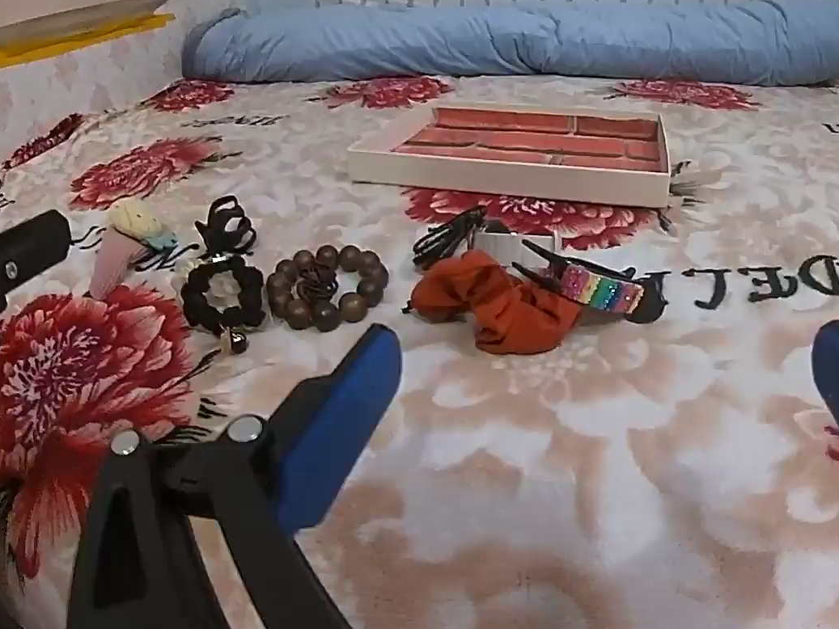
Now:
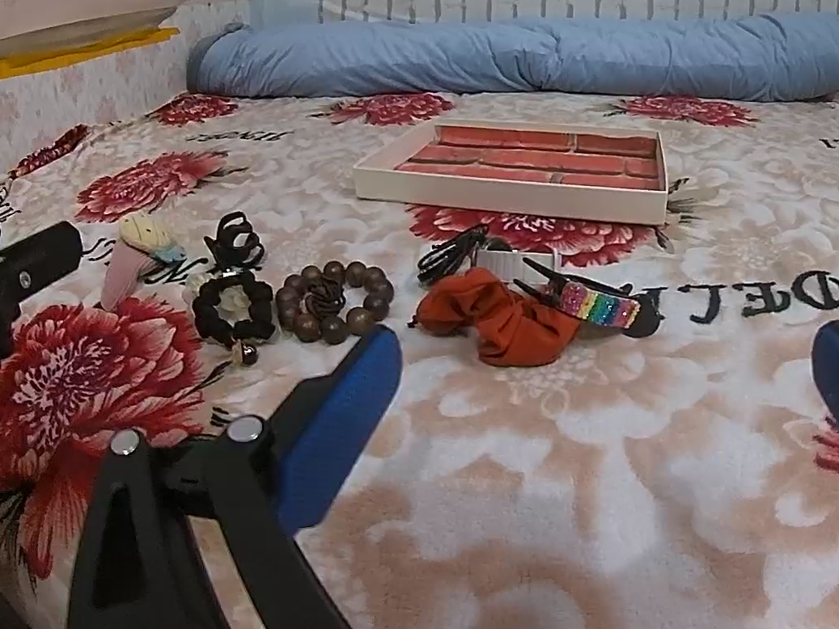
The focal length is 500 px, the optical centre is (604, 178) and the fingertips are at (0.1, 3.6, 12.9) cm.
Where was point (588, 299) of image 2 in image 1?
[589, 283]
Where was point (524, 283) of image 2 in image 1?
[523, 266]
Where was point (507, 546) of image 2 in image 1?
[506, 546]
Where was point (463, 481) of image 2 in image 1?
[459, 476]
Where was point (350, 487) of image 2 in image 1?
[346, 485]
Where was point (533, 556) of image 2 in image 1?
[533, 556]
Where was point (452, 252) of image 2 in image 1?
[449, 235]
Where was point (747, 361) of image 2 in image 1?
[754, 348]
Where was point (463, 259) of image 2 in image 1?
[460, 242]
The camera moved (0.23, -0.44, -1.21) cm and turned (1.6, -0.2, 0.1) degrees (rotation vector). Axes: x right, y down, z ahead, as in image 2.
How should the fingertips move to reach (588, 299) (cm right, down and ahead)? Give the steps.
Same point in image 1: (589, 283)
Lens distortion: small
Corrected for the turn = (589, 283) rotated by (-1.6, 0.2, -0.1) degrees = (591, 298)
Shift in x = 591 - 588 = 3 px, too small to triangulate
Depth by eye ≈ 27.7 cm
Right of the camera ≈ -0.9 cm
Down from the camera ≈ 6.9 cm
From the fingertips = (right, down, depth) - fingertips = (-0.9, 6.9, 27.7) - (0.1, 3.6, 12.9) = (-1.0, 3.3, 14.8) cm
Between the fingers? no
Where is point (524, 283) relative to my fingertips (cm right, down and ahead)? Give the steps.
Same point in image 1: (523, 266)
Lens distortion: small
Corrected for the turn = (523, 266) rotated by (-1.6, 0.2, -0.1) degrees = (525, 281)
Shift in y = 281 - 283 = -2 px, too small to triangulate
Depth by eye ≈ 28.9 cm
Right of the camera ≈ -4.7 cm
Down from the camera ≈ 6.2 cm
From the fingertips = (right, down, depth) - fingertips = (-4.7, 6.2, 28.9) - (0.1, 3.6, 12.9) = (-4.8, 2.6, 16.0) cm
Between the fingers? no
